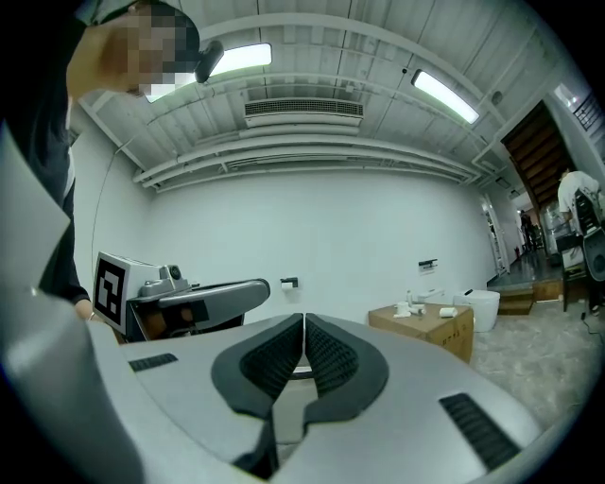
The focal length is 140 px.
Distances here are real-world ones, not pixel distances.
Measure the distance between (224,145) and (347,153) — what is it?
4.661 ft

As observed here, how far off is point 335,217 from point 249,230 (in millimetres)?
996

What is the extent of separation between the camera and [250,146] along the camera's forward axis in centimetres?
131.7

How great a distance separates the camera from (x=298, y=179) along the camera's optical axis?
1.76 meters

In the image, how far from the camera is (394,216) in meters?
1.69

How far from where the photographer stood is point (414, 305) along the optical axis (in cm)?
106.7

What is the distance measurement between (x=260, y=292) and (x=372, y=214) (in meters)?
1.83

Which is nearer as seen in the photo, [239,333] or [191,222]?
[239,333]

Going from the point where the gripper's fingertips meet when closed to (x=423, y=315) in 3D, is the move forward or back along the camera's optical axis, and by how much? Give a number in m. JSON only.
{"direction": "forward", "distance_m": 0.767}

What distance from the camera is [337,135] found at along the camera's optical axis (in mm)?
1351

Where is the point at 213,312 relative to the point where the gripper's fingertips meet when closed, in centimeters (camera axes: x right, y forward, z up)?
(-7.5, 0.2, -1.0)

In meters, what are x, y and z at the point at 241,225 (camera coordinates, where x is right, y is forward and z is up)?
(-0.725, 1.556, 0.201)

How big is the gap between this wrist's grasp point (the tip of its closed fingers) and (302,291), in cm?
136.6

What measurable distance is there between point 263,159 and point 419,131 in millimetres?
2283

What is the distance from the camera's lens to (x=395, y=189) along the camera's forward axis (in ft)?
5.93

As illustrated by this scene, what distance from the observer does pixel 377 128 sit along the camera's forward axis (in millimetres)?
1500

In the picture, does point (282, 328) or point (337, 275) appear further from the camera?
point (337, 275)

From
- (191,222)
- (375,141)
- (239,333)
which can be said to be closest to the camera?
(239,333)

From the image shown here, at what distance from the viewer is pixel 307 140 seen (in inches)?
52.90

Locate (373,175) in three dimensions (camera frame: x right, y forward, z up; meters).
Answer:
(1.008, 1.851, 0.986)

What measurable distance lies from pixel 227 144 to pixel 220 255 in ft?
4.04

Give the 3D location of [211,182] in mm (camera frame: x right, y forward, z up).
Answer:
(-1306, 1705, 841)

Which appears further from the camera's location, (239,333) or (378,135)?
(378,135)

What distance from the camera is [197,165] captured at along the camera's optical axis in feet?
4.58

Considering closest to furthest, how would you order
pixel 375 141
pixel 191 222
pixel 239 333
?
pixel 239 333 → pixel 375 141 → pixel 191 222

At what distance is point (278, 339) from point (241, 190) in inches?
76.13

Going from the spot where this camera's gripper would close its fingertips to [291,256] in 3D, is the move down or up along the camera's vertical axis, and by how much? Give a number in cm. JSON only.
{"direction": "down", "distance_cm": 9.2}
